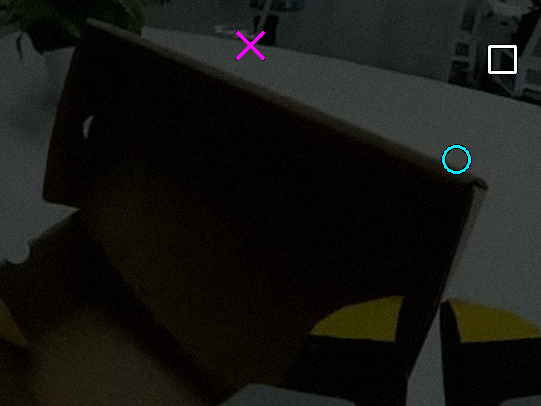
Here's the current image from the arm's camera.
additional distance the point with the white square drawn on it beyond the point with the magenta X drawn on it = 90.6 cm.
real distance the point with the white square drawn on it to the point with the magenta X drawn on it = 182.5 cm.
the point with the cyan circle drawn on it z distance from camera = 53.6 cm.
